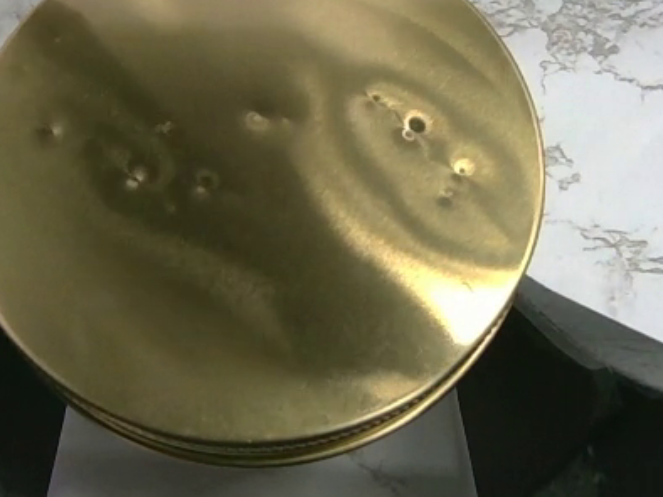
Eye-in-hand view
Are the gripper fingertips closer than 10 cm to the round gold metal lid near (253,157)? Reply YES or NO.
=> YES
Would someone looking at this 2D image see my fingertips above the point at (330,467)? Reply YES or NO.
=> YES
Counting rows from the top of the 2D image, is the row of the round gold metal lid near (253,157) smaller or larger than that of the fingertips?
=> smaller
